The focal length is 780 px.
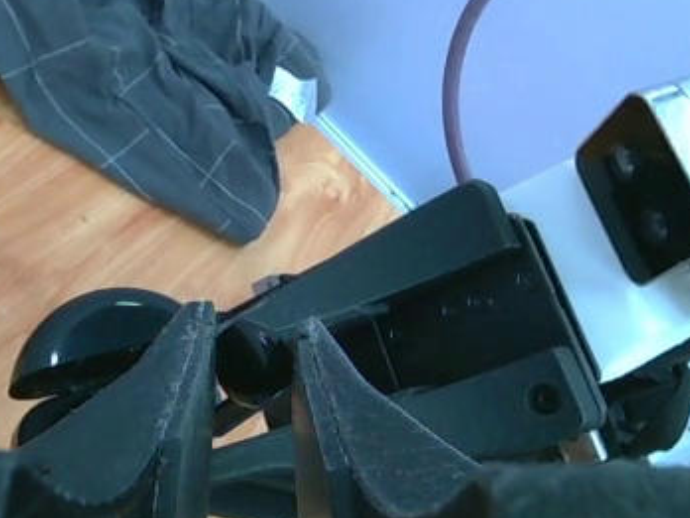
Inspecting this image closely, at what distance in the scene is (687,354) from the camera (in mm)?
272

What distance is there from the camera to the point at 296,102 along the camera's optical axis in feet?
2.116

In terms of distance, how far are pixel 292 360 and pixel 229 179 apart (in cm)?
43.2

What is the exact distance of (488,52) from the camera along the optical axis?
2.359ft

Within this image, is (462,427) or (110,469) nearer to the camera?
(110,469)

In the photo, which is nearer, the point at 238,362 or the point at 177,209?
the point at 238,362

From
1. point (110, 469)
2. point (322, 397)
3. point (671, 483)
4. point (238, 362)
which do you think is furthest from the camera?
point (238, 362)

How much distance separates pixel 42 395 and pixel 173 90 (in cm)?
42.5

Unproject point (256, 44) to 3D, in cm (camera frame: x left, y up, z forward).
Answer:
(7.3, 17.6, 62.9)

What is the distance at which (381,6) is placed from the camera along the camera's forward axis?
0.730m

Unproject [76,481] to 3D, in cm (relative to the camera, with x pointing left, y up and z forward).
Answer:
(2.4, -2.0, 6.9)

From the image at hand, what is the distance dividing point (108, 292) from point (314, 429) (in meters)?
0.091

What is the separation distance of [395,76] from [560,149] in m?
0.170

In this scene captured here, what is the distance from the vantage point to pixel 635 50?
2.211 feet

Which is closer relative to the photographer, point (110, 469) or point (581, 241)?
point (110, 469)

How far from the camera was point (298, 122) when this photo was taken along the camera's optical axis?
65.1cm

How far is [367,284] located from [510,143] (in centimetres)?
58.2

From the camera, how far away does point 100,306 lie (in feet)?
0.541

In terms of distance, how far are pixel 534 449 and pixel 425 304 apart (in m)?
0.050

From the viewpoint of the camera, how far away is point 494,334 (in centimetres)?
21.7

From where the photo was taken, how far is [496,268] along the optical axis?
21.6 centimetres

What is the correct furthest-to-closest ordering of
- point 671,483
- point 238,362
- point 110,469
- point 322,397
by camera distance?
point 238,362, point 322,397, point 110,469, point 671,483

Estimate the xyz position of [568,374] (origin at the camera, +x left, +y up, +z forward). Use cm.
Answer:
(-5.3, -2.8, 19.6)
